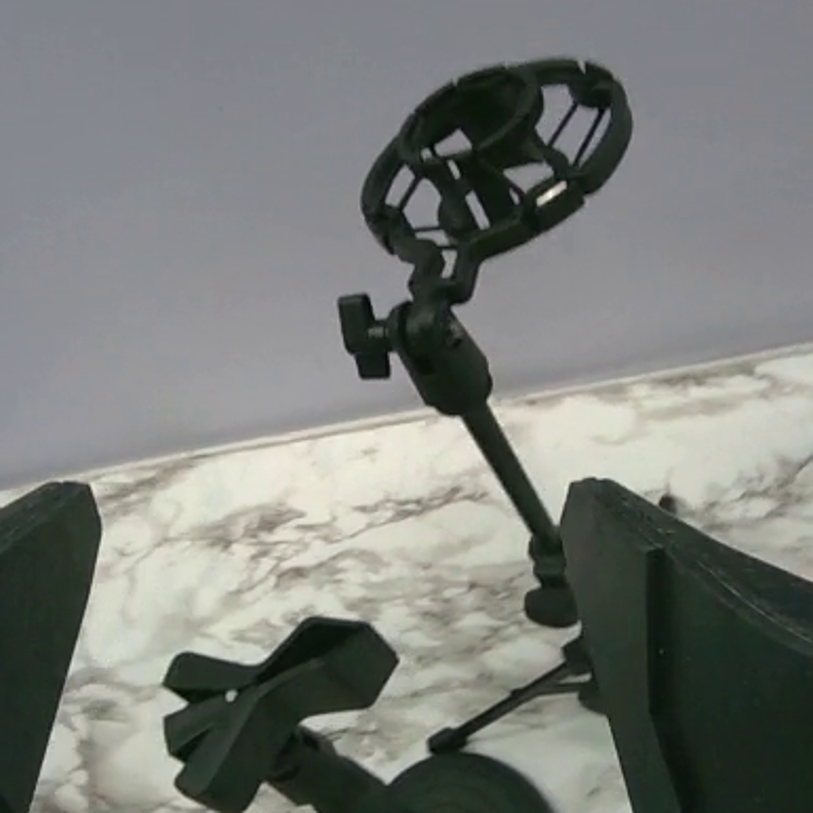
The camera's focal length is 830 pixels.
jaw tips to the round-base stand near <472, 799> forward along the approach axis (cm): 3.1
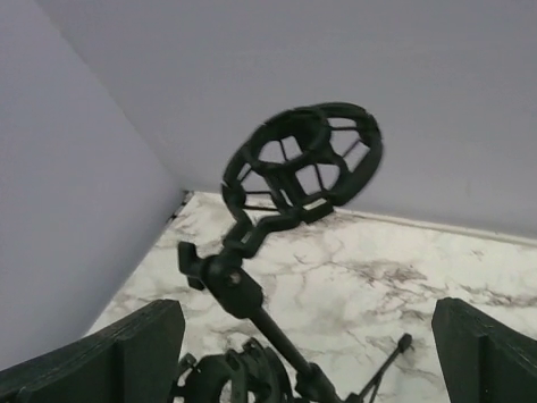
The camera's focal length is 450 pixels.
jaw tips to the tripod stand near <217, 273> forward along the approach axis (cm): 5.3
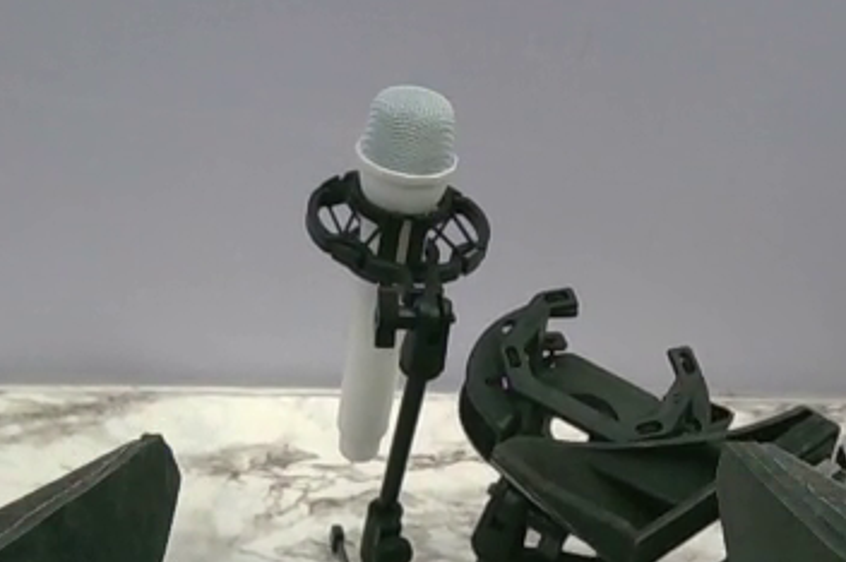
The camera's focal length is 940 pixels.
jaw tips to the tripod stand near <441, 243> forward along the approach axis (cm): 29.2
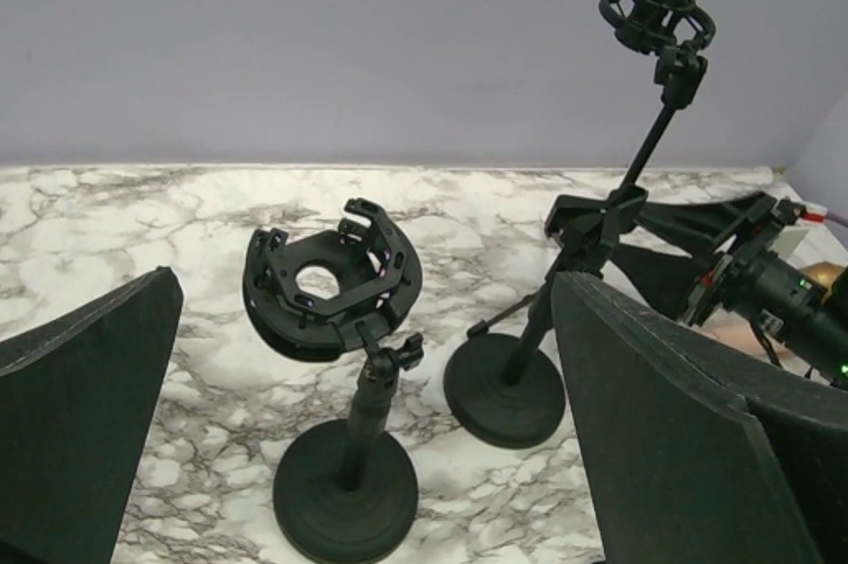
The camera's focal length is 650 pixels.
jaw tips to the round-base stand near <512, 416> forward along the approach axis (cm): 13.5
